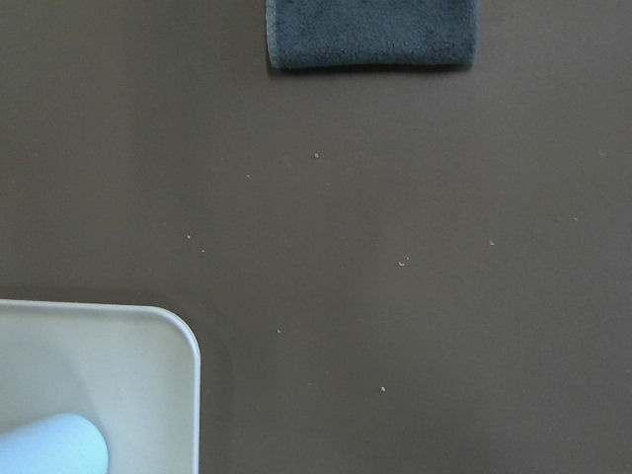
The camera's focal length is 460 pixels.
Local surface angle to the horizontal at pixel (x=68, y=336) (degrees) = 0
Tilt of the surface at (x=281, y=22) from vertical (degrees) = 78
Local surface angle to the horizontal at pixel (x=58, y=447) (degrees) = 80
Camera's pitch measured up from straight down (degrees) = 7
